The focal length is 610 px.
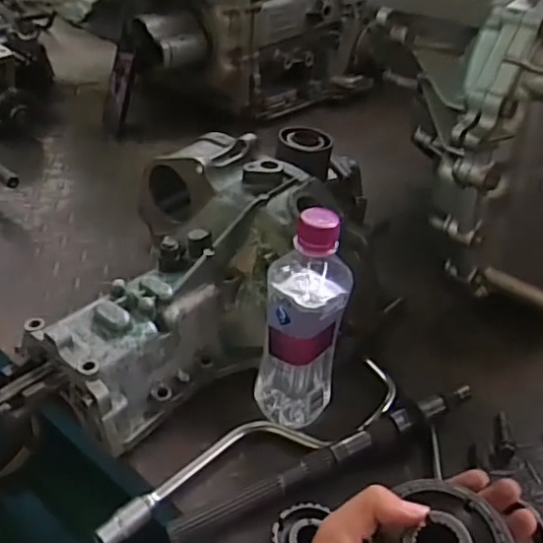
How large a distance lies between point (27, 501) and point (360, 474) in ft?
2.250

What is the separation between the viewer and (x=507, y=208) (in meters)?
0.582

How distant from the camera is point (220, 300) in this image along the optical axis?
1.870ft

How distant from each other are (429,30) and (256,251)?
28.6 centimetres

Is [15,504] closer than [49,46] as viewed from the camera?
Yes

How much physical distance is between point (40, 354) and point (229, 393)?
0.169m

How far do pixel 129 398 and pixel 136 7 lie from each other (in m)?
0.702

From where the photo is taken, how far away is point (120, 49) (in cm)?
97.3

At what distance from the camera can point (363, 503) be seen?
329 millimetres

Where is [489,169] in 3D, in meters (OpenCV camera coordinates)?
(0.197, -0.093, 0.551)

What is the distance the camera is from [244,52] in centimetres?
98.4

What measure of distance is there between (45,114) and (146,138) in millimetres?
201

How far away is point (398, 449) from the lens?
0.511 metres

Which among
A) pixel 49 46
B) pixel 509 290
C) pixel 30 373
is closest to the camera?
pixel 30 373

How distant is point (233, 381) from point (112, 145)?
558 millimetres

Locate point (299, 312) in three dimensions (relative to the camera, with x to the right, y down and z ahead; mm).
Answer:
(21, 31, 461)

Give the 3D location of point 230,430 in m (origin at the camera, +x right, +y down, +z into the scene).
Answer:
(-0.035, 0.135, 0.520)

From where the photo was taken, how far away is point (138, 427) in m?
0.509

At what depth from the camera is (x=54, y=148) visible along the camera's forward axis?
975 millimetres

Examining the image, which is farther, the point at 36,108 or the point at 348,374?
the point at 36,108

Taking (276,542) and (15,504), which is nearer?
(276,542)

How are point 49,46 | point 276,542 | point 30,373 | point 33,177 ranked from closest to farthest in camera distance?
1. point 276,542
2. point 30,373
3. point 33,177
4. point 49,46

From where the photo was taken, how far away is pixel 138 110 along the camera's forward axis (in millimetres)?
1056
